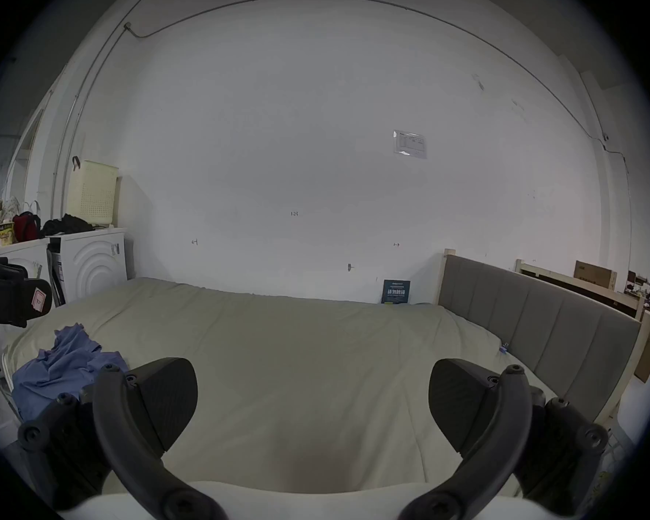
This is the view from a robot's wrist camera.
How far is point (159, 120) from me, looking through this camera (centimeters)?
99.7 cm
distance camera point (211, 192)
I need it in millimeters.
1112 mm
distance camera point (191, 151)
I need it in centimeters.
106.1 cm
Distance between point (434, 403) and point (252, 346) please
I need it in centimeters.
63.7 cm
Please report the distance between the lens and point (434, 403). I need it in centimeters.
7.2 cm
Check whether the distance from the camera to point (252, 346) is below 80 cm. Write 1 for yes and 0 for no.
1
